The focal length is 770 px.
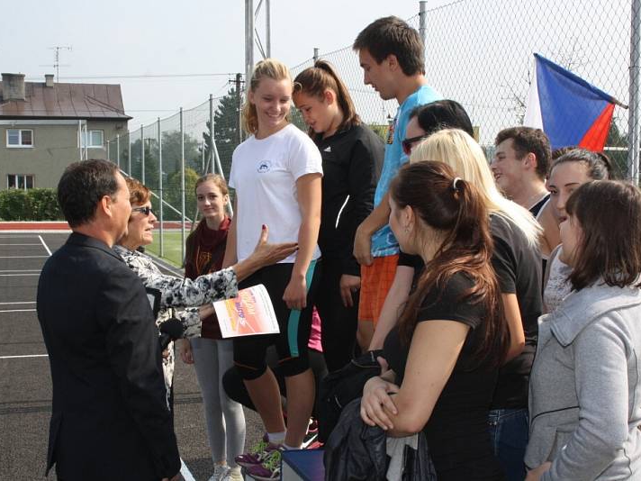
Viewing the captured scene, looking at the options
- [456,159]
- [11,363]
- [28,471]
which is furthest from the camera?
[11,363]

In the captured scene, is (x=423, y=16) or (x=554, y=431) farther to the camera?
(x=423, y=16)

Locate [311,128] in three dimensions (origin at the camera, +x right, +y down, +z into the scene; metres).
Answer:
(-0.05, -0.63, 4.30)

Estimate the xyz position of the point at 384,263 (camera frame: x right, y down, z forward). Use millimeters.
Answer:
(297, 106, 3544)

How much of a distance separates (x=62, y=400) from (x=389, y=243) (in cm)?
159

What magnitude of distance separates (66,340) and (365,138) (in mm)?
2054

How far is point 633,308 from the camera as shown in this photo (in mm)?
2236

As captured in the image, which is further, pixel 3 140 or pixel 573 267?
pixel 3 140

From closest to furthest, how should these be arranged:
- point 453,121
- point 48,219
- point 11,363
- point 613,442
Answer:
point 613,442 < point 453,121 < point 11,363 < point 48,219

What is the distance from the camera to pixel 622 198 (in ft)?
7.45

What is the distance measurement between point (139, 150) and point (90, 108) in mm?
44426

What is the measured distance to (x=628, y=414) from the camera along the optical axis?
2273 millimetres

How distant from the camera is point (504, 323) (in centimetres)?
227

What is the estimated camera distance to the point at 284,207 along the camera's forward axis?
3809 millimetres

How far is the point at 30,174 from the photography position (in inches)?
2134

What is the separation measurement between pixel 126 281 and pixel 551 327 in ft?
4.55

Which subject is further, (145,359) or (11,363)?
(11,363)

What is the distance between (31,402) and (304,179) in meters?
4.13

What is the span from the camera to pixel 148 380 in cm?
260

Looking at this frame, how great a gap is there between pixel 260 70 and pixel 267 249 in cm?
94

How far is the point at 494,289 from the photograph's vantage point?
88.3 inches

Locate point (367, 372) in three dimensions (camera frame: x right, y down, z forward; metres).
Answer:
(0.15, 0.43, 2.51)

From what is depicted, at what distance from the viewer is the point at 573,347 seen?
2.26 m
